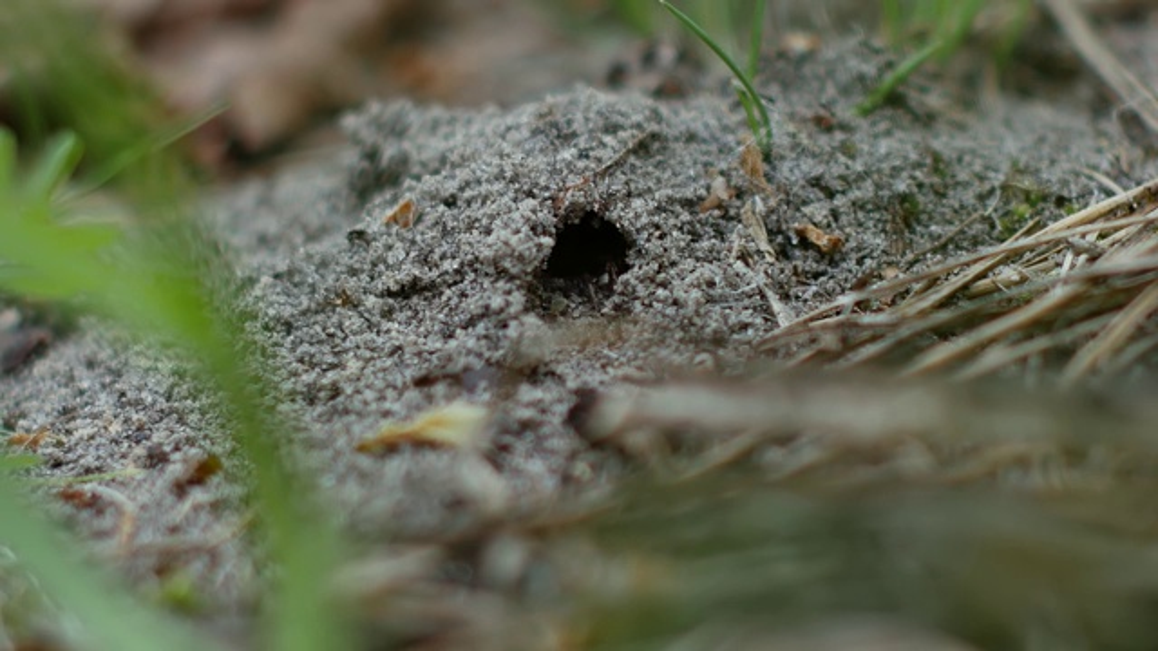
Operator: If I'm looking through this camera, how far away is the ant nest entrance hole?
Robot: 19.7 cm
Operator: Edge to edge, how wide is the ant nest entrance hole?
Robot: 0.9 cm
Operator: Can you tell me whether the yellow leaf fragment near (431, 429) or the green grass blade near (896, 78) is closer to the camera?
Robot: the yellow leaf fragment
Operator: The yellow leaf fragment near (431, 429): how long?
Robot: 1.4 cm
